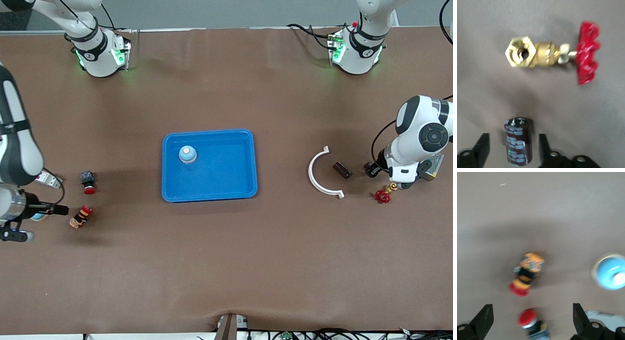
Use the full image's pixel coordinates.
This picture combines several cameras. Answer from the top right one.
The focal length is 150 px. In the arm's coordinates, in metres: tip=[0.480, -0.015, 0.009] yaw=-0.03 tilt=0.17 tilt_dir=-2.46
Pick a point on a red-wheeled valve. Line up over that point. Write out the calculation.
Red-wheeled valve: pixel (551, 56)
Where the gripper would land: (513, 145)
Offset right in the picture ≈ 0.039 m
Offset up in the picture ≈ 0.098 m
Picture right, in the arm's axes = (cos(yaw), sin(yaw)) = (cos(-0.03), sin(-0.03)) = (1.000, -0.030)
Picture up, in the arm's axes = (-sin(yaw), cos(yaw)) = (0.030, 1.000)
Move = offset right · picture right + offset up · picture up = 0.039 · (1.000, -0.030) + 0.098 · (0.030, 1.000) = (0.042, 0.097) m
New position = tip + move = (0.480, -0.015) + (0.042, 0.097) = (0.522, 0.082) m
Distance to move = √(0.042² + 0.097²) = 0.106 m
Lined up to begin with (within 0.02 m)? 0.106 ≥ 0.02, so no
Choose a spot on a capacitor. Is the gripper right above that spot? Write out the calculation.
Capacitor: pixel (518, 146)
Where the gripper would land: (513, 145)
Offset right in the picture ≈ 0.008 m
Offset up in the picture ≈ 0.009 m
Picture right, in the arm's axes = (cos(yaw), sin(yaw)) = (cos(-0.03), sin(-0.03)) = (1.000, -0.030)
Picture up, in the arm's axes = (-sin(yaw), cos(yaw)) = (0.030, 1.000)
Move = offset right · picture right + offset up · picture up = 0.008 · (1.000, -0.030) + 0.009 · (0.030, 1.000) = (0.008, 0.009) m
New position = tip + move = (0.480, -0.015) + (0.008, 0.009) = (0.488, -0.006) m
Distance to move = √(0.008² + 0.009²) = 0.012 m
Lined up (within 0.02 m)? 0.012 < 0.02, so yes
